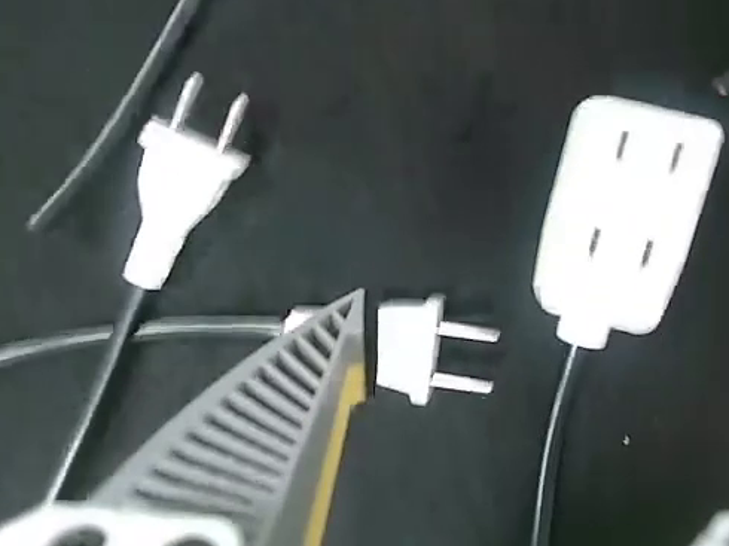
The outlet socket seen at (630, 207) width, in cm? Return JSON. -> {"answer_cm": 3.1}
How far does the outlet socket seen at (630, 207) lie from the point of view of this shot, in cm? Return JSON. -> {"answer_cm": 14.5}
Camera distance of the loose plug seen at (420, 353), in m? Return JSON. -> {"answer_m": 0.162}
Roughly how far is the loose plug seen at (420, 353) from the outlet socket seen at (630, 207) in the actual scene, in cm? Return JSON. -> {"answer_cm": 5.9}
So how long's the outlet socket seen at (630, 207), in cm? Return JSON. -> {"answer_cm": 5.7}
